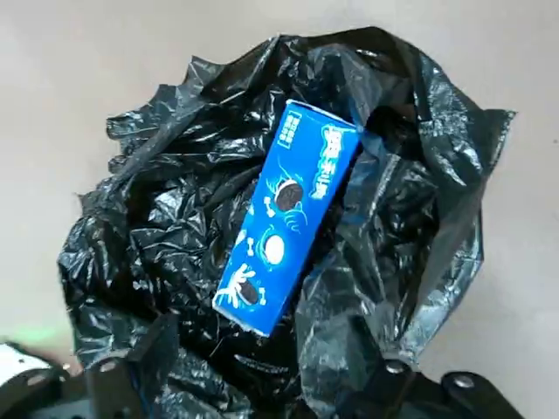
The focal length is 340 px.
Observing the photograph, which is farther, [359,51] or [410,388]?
[359,51]

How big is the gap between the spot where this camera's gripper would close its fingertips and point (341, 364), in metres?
0.074

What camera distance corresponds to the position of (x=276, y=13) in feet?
0.883

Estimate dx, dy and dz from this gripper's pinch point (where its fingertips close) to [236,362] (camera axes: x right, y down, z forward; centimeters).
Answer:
(-3.8, 10.2, 19.0)

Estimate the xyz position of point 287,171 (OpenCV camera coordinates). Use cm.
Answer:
(0.5, -2.9, 23.2)

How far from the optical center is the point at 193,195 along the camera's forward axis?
0.318 m

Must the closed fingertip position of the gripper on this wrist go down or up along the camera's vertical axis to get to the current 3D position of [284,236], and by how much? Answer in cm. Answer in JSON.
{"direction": "up", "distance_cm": 3.5}

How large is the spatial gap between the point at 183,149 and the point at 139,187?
0.205ft

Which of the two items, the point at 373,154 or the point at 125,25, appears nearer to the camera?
the point at 373,154

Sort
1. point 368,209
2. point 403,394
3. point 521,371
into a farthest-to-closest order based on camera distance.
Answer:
point 521,371 > point 368,209 > point 403,394

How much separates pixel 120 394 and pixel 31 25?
40.7 cm

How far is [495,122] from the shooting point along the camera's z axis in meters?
0.184

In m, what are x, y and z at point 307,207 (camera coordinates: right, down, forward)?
(0.018, -0.005, 0.232)

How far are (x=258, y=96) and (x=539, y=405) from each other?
34.6 cm

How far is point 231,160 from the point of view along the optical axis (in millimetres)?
275

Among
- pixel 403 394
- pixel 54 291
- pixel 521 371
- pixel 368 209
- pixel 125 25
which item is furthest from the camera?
pixel 54 291

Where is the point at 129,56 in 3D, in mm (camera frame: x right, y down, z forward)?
(-142, -148, 315)

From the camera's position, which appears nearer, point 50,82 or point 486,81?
point 486,81

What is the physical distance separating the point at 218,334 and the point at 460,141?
28.4 centimetres

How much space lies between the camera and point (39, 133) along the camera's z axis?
14.53 inches

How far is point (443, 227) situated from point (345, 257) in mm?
55

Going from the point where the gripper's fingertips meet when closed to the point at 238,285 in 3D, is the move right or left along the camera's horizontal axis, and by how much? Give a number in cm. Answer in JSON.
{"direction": "left", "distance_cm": 2.5}

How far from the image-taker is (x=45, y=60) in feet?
1.129

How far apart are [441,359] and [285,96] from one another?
26.3 cm

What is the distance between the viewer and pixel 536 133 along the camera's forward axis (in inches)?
9.37

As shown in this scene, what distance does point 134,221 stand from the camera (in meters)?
0.329

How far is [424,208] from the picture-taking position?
182mm
